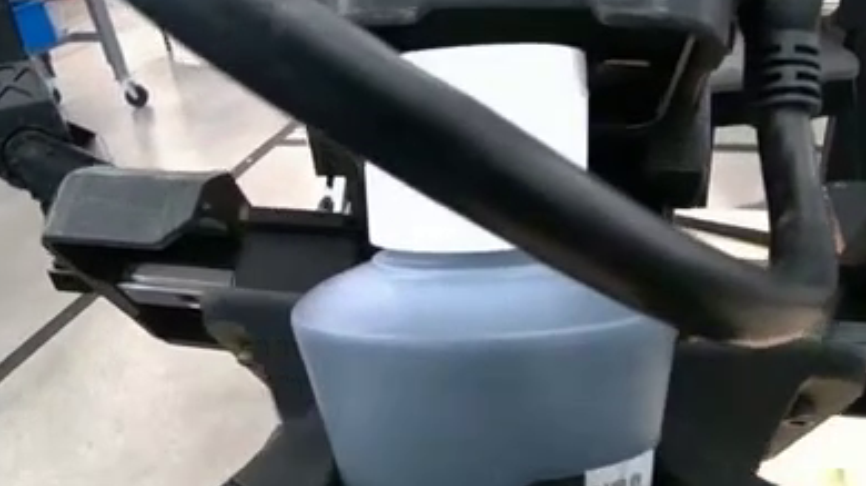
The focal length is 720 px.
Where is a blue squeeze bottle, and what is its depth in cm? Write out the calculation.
Location: (467, 453)
Edges: (327, 427), (651, 467)
Size in pixels = √((651 − 327)² + (467 − 427)²) = 326 px
Physical size ≈ 3.6 cm
Depth = focal length × physical size ÷ size in pixels = 720 × 3.6 ÷ 326 = 8.0 cm
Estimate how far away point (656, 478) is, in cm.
8.1
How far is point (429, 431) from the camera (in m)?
0.074
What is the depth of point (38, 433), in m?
1.601
